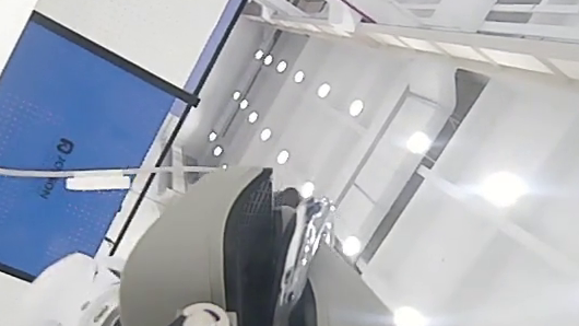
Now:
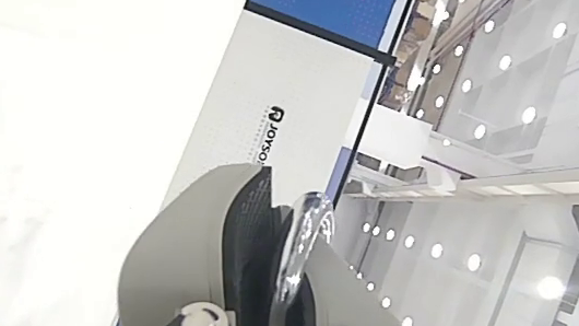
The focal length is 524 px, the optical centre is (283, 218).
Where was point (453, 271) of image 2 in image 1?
[335, 113]
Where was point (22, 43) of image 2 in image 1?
out of view
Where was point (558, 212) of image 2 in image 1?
[442, 73]
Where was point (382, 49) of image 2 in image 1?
out of view
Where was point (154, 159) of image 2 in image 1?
out of view
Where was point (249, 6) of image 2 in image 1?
out of view
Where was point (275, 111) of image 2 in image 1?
out of view
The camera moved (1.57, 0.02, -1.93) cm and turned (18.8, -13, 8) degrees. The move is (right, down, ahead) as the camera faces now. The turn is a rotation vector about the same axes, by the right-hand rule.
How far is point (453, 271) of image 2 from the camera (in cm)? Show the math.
Match in image 1: (335, 113)
Lens distortion: small
With the camera's turn undone = (335, 113) rotated by (-18.8, 13, -8) degrees = (455, 271)
Disparity in x = 455 - 453 = 2 px, too small to triangulate
Depth by eye ≈ 822.8 cm
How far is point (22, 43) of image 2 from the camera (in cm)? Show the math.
Match in image 1: out of view, so can't triangulate
Depth by eye ≈ 23.2 cm
